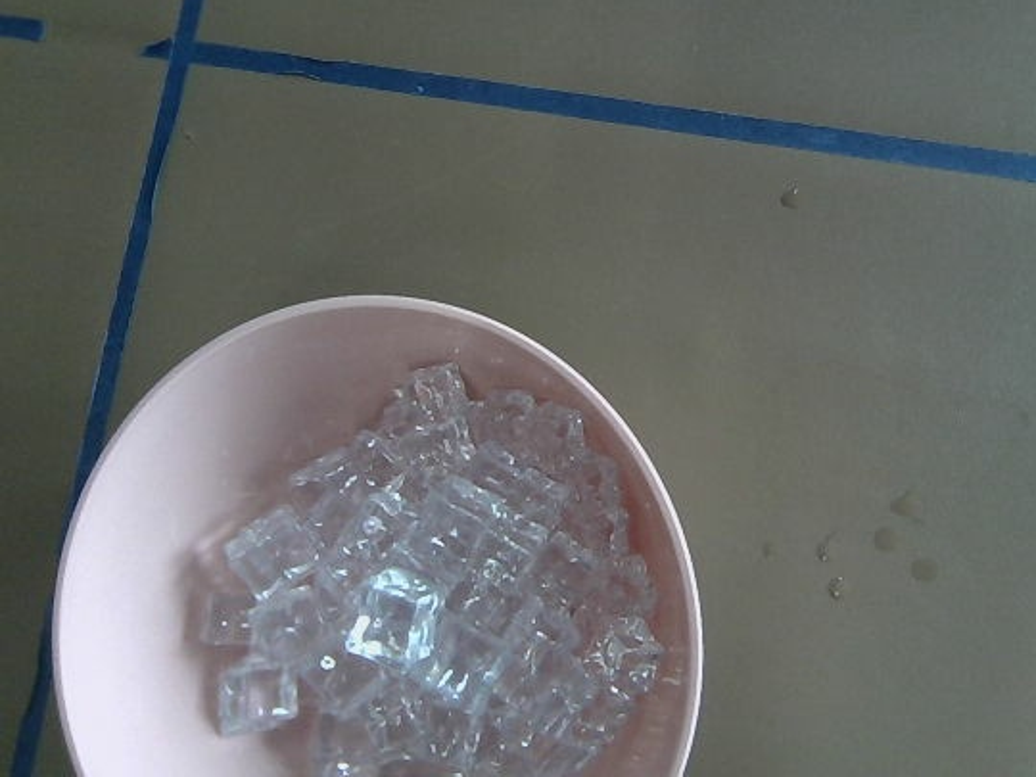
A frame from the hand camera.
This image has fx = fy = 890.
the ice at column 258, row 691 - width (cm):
2.8
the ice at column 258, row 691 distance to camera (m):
0.320
